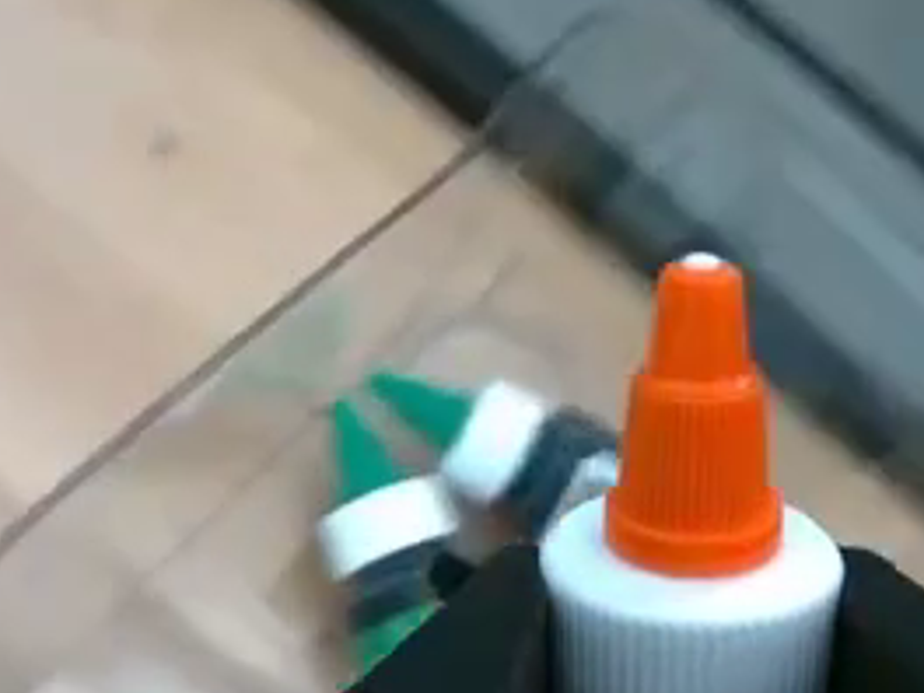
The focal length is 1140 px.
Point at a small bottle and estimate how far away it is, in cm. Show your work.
Position in the image: (526, 446)
Opposite edges: (458, 492), (516, 387)
Size in pixels = sqrt((516 - 458)^2 + (492 - 387)^2) = 120 px
True size: about 3.0 cm
Distance from the camera = focal length * true size / size in pixels = 1140 * 3.0 / 120 = 28.5 cm
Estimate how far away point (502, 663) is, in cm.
7.9
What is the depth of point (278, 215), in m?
0.304
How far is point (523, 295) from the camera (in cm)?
32.5
